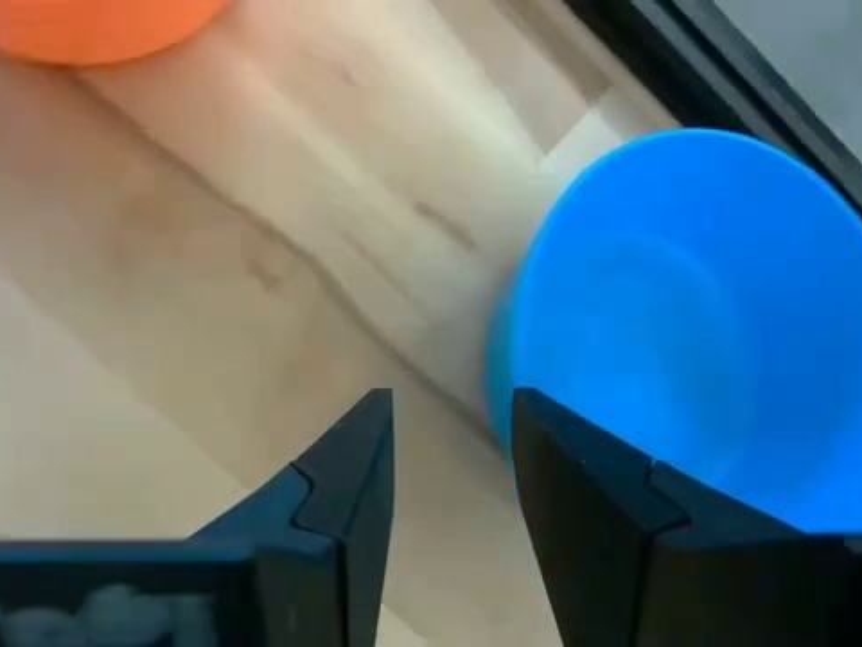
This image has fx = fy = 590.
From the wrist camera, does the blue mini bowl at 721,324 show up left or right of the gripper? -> right
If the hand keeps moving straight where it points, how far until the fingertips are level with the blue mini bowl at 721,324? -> 7.5 cm
